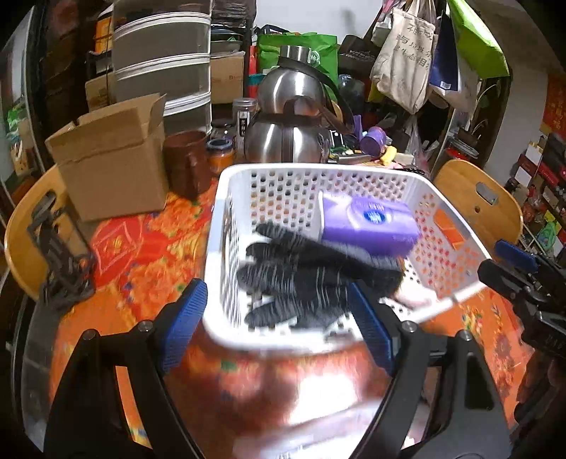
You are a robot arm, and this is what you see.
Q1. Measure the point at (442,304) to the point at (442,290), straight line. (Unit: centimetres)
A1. 14.5

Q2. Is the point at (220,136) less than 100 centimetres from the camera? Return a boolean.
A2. True

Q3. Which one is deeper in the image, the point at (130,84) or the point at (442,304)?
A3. point at (130,84)

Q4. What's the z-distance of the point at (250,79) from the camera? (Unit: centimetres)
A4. 79.3

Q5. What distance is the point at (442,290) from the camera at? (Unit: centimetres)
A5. 22.7

